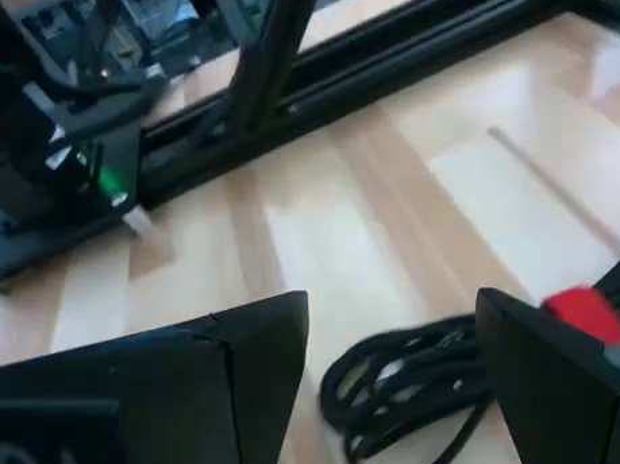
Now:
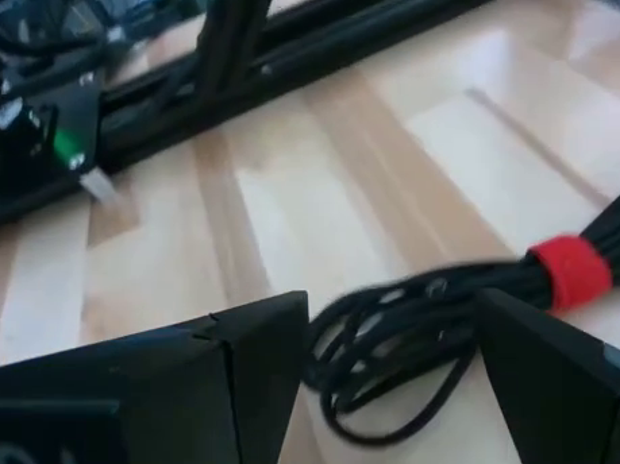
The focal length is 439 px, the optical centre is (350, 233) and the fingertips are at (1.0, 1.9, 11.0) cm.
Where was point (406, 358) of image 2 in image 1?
[427, 402]
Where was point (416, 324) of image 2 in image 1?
[436, 371]
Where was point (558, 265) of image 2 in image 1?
[570, 315]
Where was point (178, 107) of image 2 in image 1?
[212, 146]
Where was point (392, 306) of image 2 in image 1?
[413, 352]
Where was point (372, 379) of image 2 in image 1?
[393, 424]
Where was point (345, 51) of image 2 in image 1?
[368, 90]
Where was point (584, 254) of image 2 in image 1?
[596, 305]
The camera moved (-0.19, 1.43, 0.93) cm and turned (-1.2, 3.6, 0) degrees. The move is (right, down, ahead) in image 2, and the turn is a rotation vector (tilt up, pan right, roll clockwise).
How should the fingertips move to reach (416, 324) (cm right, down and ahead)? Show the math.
Same point in image 1: (436, 371)
Lens distortion: small
Without the rotation = (436, 371) rotated by (1.2, -3.6, 0) degrees = (407, 360)
Parallax in y = 360 - 324 = 36 px
Pixels from centre = 360 - 233 = 127 px
Depth = (focal length × move down - pixels from centre × move ahead) / parallax = (439 × 1.43 - 127 × 0.93) / 36 = (627.77 - 118.11) / 36 = 509.66 / 36 = 14.2 cm
Right of the camera = (x - centre x) × depth / focal length = (416 - 350) × 14.2 / 439 = 2.1 cm
Down from the camera = (y - centre y) × depth / focal length = (324 - 233) × 14.2 / 439 = 2.9 cm
From the fingertips = (right, down, depth) - fingertips = (2.1, 2.9, 14.2) - (1.0, 1.9, 11.0) = (1.1, 1.0, 3.2) cm
If I closed now, would that point be between the fingertips? no
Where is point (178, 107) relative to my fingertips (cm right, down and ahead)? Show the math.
Same point in image 1: (212, 146)
Lens distortion: small
Without the rotation = (212, 146) rotated by (1.2, -3.6, 0) degrees = (180, 134)
Parallax in y = 134 - 107 = 27 px
Pixels from centre = 134 - 233 = -99 px
Depth = (focal length × move down - pixels from centre × move ahead) / parallax = (439 × 1.43 - (-99) × 0.93) / 27 = (627.77 - (-92.07)) / 27 = 719.84 / 27 = 26.7 cm
Right of the camera = (x - centre x) × depth / focal length = (178 - 350) × 26.7 / 439 = -10.5 cm
Down from the camera = (y - centre y) × depth / focal length = (107 - 233) × 26.7 / 439 = -7.7 cm
From the fingertips = (right, down, depth) - fingertips = (-10.5, -7.7, 26.7) - (1.0, 1.9, 11.0) = (-11.5, -9.6, 15.7) cm
If I closed now, would that point be between the fingertips? no
